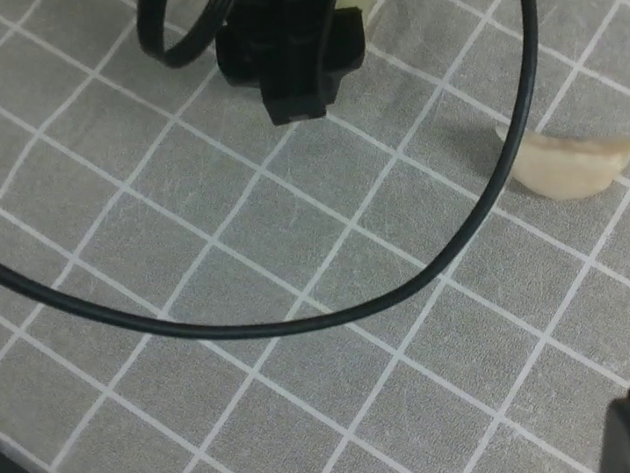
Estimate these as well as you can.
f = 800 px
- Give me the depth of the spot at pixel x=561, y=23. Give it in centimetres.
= 37.2
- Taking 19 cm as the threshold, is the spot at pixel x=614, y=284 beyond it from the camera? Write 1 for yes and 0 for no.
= 1
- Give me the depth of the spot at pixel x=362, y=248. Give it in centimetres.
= 35.1
